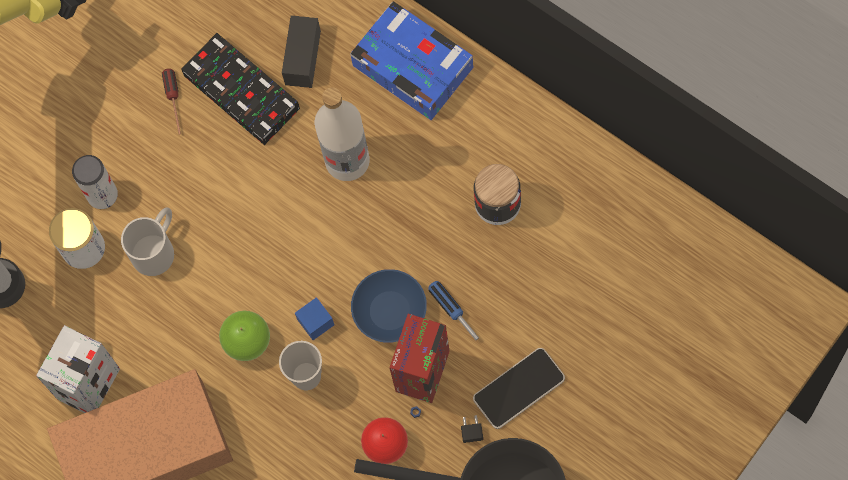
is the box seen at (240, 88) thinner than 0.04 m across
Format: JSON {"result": false}
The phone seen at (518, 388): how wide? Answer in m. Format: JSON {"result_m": 0.07}
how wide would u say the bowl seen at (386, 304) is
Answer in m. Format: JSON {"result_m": 0.12}
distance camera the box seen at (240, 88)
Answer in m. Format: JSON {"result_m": 3.78}
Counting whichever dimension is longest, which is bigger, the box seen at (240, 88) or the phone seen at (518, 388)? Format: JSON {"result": "box"}
